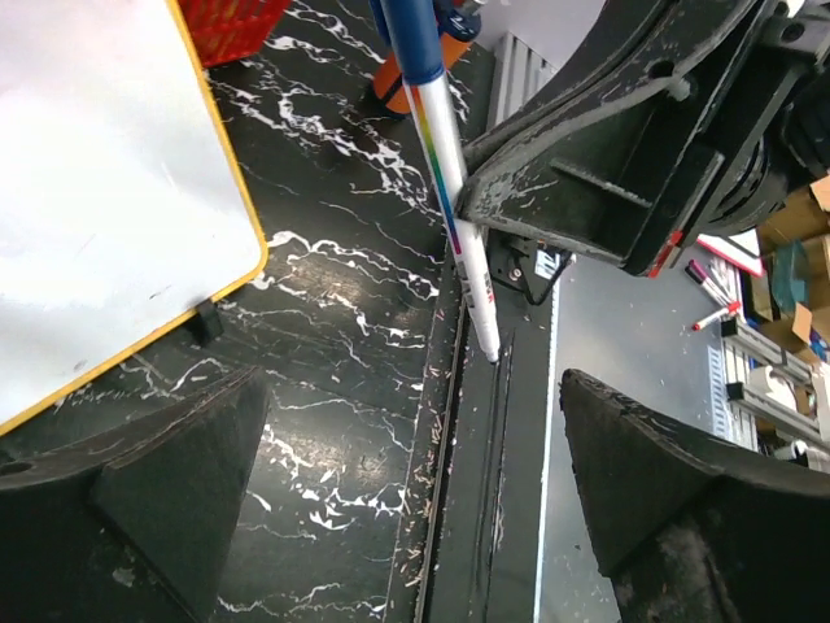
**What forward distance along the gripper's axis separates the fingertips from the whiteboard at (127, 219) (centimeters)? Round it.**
18 centimeters

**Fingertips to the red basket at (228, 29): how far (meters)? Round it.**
0.40 meters

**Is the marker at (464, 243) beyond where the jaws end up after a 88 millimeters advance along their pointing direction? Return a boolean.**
false

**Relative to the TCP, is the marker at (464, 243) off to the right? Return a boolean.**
true

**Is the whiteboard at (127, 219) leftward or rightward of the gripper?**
left

